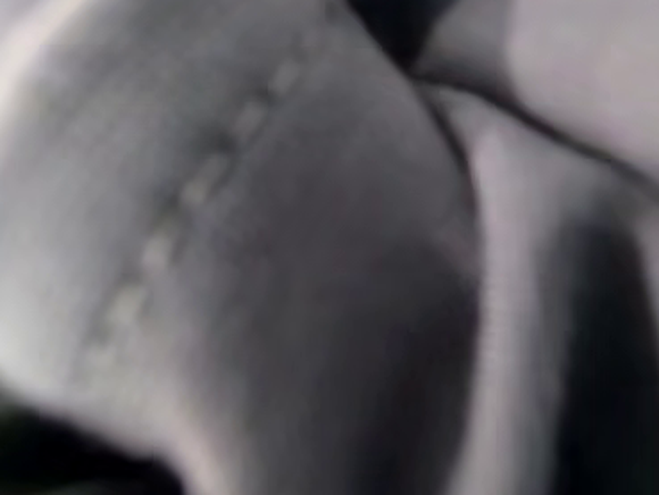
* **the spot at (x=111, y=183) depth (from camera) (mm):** 43
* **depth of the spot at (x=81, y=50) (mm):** 42
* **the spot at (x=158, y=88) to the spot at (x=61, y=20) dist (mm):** 9
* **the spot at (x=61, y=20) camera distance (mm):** 43
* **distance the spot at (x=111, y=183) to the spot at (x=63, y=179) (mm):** 3
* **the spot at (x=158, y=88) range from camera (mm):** 44
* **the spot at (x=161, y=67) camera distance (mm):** 44
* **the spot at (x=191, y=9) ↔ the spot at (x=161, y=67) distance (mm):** 6
